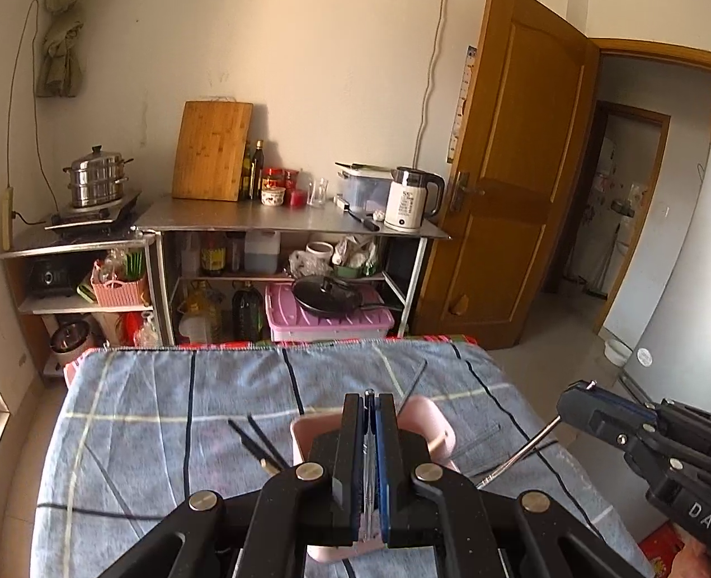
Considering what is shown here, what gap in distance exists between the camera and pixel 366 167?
1.433m

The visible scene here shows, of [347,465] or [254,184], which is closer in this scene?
[347,465]

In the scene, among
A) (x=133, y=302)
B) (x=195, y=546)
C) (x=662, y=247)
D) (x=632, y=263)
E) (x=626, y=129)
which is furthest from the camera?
(x=626, y=129)

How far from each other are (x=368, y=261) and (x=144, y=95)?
135.1cm

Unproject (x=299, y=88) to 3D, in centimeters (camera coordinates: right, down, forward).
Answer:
(-25.9, -90.2, 134.0)

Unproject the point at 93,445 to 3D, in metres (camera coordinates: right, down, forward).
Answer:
(-0.356, 0.199, 0.325)

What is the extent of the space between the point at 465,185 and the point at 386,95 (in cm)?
58.2

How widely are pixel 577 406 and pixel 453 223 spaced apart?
1.417 m

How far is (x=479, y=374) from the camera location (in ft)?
1.990

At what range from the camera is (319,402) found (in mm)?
492

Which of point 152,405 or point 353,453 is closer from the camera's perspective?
point 353,453

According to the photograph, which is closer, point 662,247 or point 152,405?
point 152,405

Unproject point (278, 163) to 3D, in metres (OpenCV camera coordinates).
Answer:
(-0.355, -0.578, 1.477)

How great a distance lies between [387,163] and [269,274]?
2.558 ft

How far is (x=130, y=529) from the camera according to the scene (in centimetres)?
24.7

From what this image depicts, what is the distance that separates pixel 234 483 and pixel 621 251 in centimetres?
423.1

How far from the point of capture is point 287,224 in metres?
1.219

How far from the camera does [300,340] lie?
136.6cm

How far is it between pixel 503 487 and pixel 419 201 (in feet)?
3.512

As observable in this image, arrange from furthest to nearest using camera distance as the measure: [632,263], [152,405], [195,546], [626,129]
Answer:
1. [626,129]
2. [632,263]
3. [152,405]
4. [195,546]

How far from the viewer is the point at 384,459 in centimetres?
8.3

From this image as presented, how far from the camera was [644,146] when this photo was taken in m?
2.146

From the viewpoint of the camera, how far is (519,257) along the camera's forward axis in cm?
168.2
